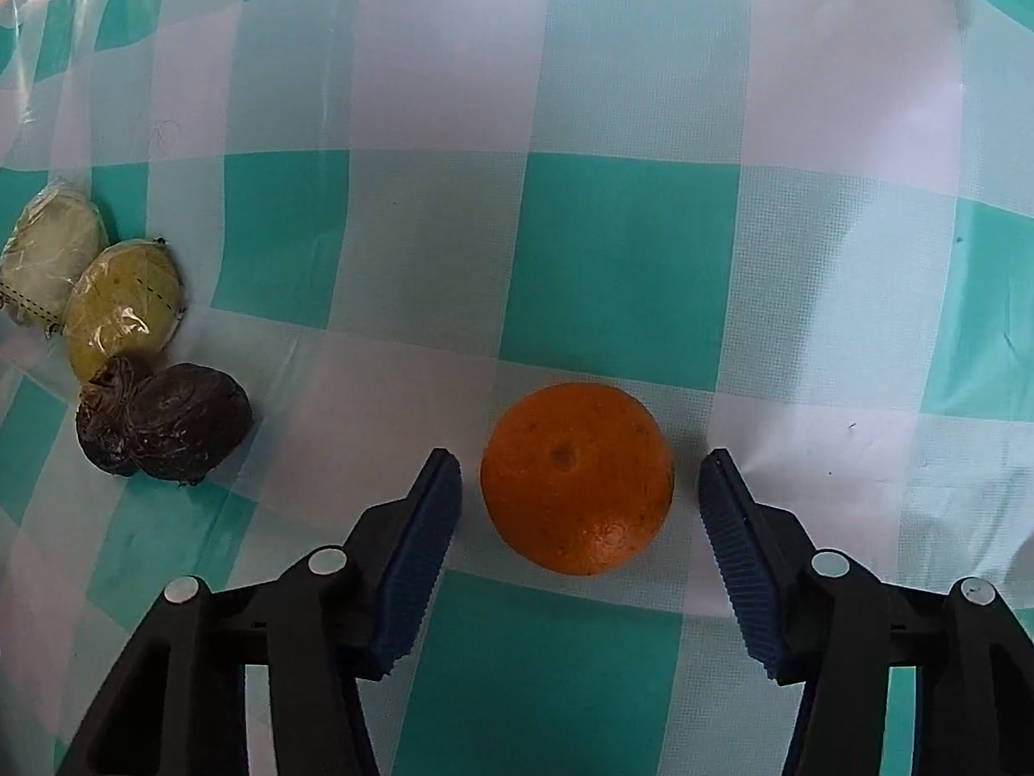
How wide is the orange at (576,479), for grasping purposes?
3.9cm
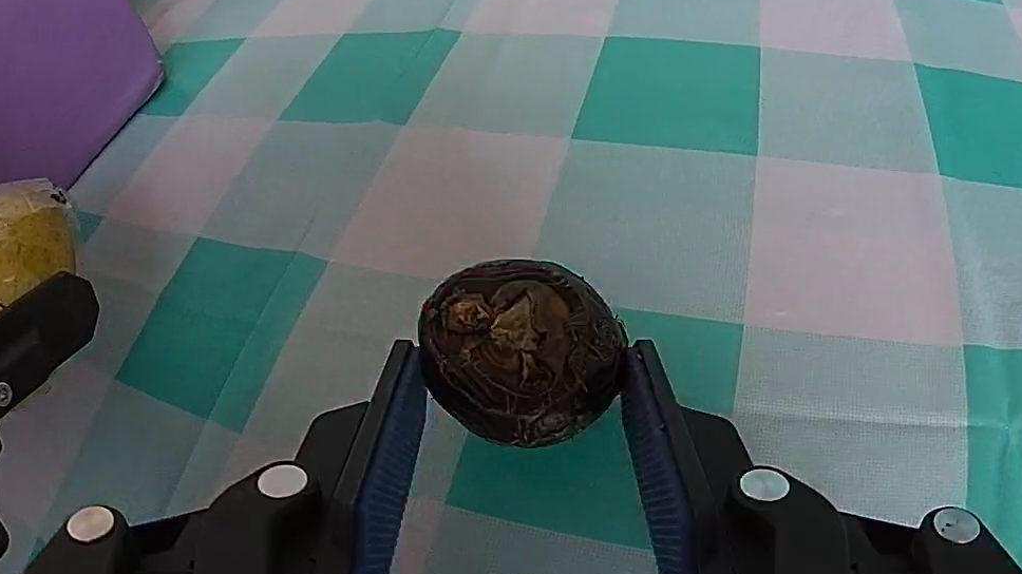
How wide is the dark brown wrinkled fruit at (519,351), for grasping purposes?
3.7cm
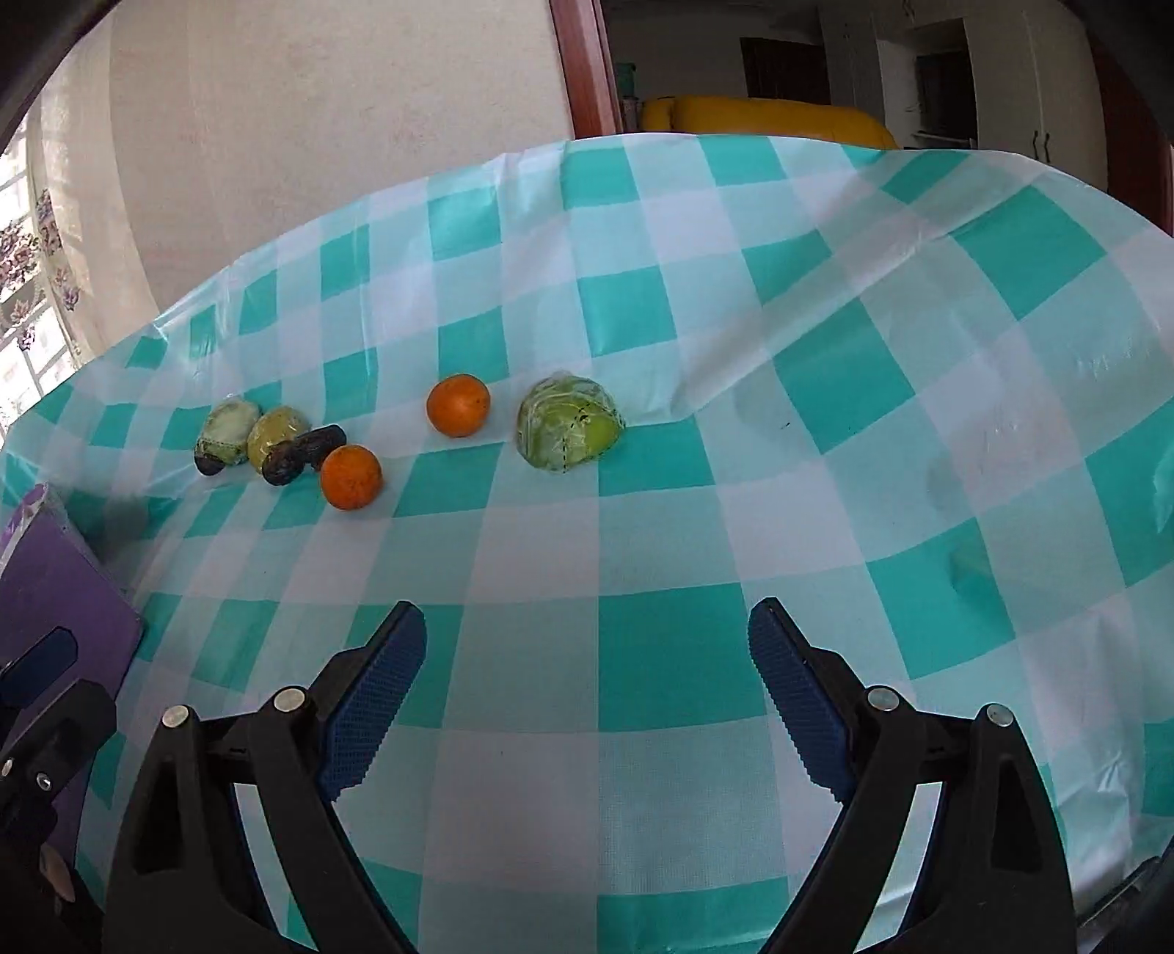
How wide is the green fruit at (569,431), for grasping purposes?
5.8cm
